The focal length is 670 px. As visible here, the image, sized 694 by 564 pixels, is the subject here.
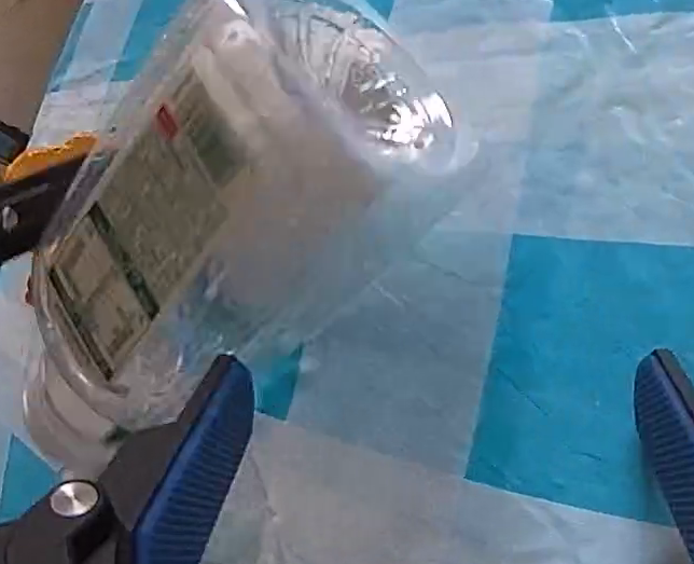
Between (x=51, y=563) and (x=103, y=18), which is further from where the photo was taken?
(x=103, y=18)

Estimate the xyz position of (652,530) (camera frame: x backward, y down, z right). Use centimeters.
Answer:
(-11.1, 4.9, 5.6)

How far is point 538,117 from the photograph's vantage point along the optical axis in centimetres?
14.9

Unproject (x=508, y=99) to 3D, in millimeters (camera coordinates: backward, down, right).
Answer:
(-155, -44, 39)

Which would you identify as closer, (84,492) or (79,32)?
(84,492)

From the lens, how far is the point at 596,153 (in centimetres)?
13.7

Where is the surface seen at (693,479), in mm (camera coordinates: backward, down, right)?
(-85, 30, 49)

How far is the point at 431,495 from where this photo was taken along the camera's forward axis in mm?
144

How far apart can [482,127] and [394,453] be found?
8.2 cm

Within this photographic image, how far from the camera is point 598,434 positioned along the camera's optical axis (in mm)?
123

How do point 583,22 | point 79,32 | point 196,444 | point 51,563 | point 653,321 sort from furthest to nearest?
point 79,32
point 583,22
point 653,321
point 196,444
point 51,563

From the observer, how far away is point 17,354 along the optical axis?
28.6cm

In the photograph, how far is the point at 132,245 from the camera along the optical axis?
130 millimetres

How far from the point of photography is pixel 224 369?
0.378 ft

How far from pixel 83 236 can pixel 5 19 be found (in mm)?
1261

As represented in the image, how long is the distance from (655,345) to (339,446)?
0.080m

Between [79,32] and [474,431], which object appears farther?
[79,32]

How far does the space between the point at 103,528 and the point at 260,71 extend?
0.077 metres

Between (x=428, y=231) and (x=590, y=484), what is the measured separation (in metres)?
0.071

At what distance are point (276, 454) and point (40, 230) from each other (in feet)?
0.276

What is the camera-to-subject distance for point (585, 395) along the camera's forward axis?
12.7cm

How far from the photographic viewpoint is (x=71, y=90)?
1.052 ft

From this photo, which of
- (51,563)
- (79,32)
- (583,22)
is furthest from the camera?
(79,32)
